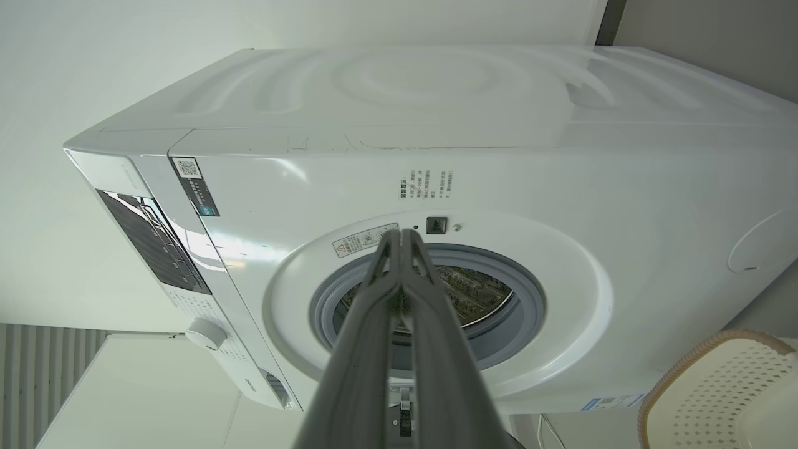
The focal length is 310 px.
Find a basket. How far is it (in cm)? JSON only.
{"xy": [729, 387], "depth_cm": 40.4}
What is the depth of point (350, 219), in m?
0.312
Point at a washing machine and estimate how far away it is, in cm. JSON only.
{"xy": [562, 161], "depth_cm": 27.2}
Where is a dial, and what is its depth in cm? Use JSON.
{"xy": [206, 333], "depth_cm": 44.5}
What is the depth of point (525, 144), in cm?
26.9
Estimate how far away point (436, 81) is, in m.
0.443
